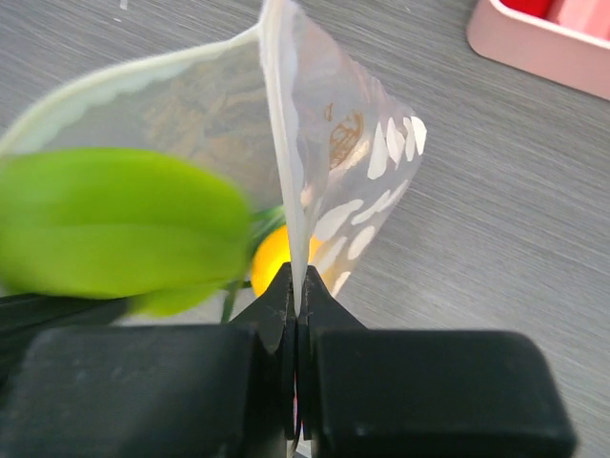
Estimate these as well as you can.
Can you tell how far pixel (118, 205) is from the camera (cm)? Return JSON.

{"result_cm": 10}

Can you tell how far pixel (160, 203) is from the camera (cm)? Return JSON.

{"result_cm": 11}

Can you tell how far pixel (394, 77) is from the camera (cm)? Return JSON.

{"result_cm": 35}

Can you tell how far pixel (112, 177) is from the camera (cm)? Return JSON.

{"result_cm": 10}

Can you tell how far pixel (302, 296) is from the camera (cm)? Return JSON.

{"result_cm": 11}

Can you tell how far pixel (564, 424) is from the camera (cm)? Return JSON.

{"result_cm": 3}

